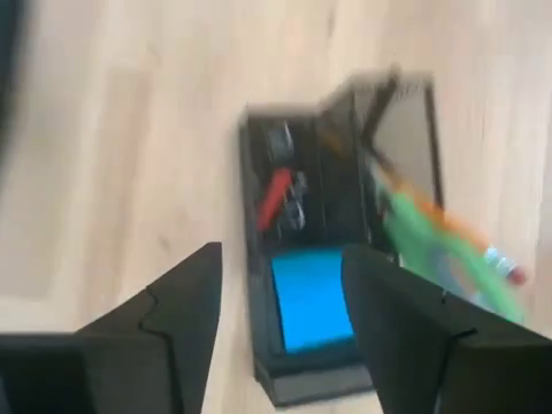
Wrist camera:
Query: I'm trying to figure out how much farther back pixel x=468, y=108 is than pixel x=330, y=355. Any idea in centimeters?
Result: 5.8
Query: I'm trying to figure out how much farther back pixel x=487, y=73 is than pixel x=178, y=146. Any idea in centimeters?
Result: 8.2
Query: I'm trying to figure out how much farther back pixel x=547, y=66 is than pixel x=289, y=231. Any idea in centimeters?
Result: 10.7
